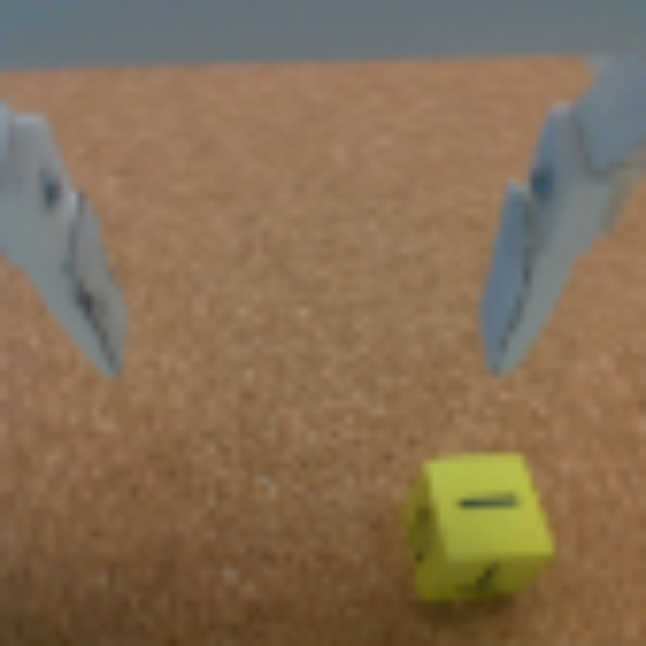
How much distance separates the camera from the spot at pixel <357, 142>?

approximately 0.413 metres

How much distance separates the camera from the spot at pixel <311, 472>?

approximately 0.288 metres

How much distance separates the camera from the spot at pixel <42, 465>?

approximately 0.276 metres

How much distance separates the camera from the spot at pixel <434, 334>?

approximately 0.337 metres

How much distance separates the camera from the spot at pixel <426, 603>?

approximately 0.266 metres

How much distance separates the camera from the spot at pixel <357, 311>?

approximately 0.339 metres

